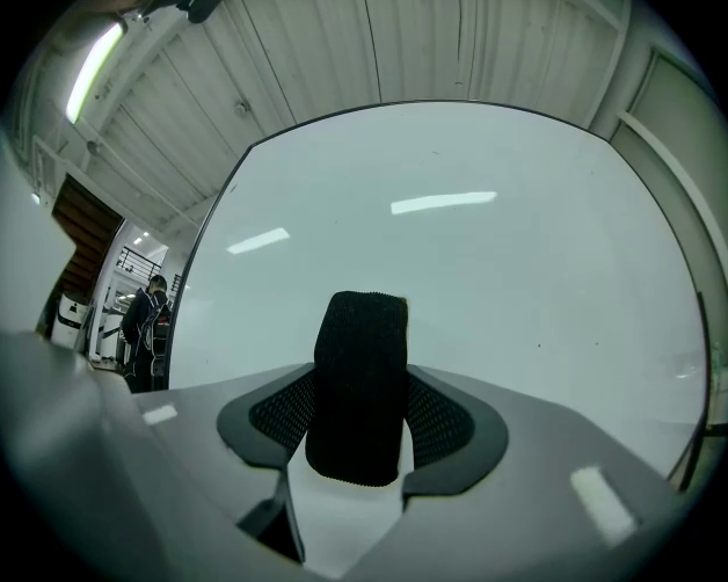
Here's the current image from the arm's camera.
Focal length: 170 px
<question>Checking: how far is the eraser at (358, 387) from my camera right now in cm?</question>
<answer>8.8 cm</answer>
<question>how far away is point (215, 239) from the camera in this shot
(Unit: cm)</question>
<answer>20.9 cm</answer>
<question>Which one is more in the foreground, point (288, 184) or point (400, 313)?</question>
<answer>point (400, 313)</answer>
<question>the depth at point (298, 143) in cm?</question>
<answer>24.4 cm</answer>
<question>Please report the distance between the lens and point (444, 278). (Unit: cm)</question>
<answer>12.6 cm</answer>
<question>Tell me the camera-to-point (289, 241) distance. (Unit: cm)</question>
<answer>16.9 cm</answer>
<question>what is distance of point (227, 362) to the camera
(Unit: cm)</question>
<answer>14.3 cm</answer>
